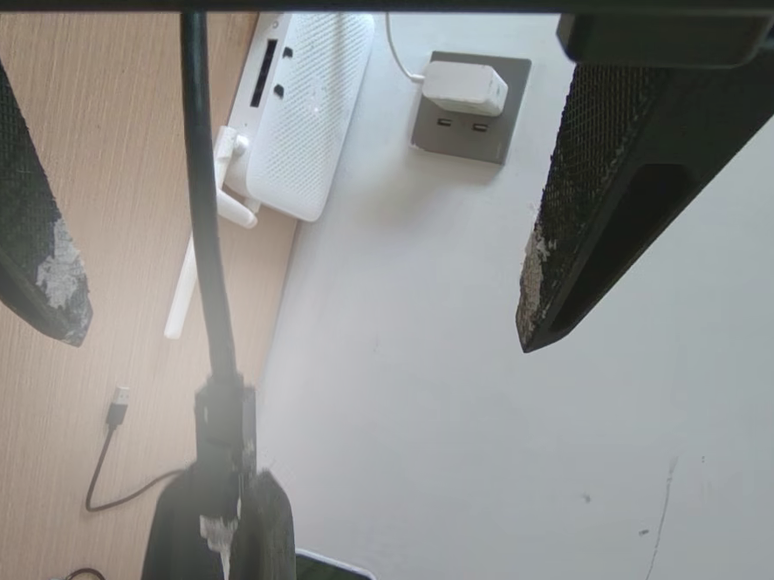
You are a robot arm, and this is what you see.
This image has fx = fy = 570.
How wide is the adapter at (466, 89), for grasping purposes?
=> 1.6 in wide.
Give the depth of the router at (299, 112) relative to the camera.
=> Looks like 19.0 in.
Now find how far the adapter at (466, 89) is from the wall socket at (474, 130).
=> Straight line: 1.7 in.
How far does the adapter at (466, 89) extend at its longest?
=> Estimated 2.8 in.
